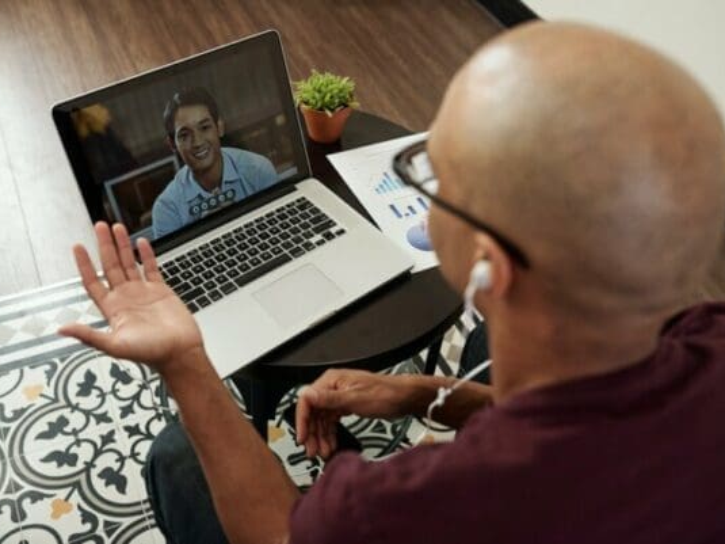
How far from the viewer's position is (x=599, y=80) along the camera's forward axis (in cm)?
55

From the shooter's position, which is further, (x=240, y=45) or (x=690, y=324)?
(x=240, y=45)

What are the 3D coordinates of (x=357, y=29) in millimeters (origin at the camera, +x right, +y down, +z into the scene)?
(-21, -919, 2820)

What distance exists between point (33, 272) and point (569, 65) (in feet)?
5.51

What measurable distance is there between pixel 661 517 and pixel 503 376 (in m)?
0.18

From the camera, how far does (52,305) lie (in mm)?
1820

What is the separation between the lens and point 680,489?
605mm

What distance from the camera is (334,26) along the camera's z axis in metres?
2.81

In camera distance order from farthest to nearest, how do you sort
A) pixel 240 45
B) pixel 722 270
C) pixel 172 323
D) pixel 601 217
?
pixel 722 270, pixel 240 45, pixel 172 323, pixel 601 217

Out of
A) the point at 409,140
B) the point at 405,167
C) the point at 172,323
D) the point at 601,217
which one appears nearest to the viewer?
the point at 601,217

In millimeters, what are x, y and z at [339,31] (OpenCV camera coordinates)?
(-87, -901, 2795)

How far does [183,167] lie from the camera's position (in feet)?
3.71

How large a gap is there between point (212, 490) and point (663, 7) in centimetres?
198

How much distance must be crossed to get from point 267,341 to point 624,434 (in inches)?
23.0

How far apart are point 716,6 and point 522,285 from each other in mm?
1783

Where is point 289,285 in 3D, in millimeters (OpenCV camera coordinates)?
(-113, 21, 1147)

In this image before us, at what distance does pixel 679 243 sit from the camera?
0.57 meters

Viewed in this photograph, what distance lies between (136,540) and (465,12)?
7.74 ft

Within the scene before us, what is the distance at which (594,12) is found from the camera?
8.09 ft

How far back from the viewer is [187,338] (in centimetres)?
89

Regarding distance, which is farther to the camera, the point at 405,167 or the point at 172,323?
the point at 172,323

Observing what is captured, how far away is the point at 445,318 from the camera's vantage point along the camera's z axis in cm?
112

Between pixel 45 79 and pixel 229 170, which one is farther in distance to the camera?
pixel 45 79
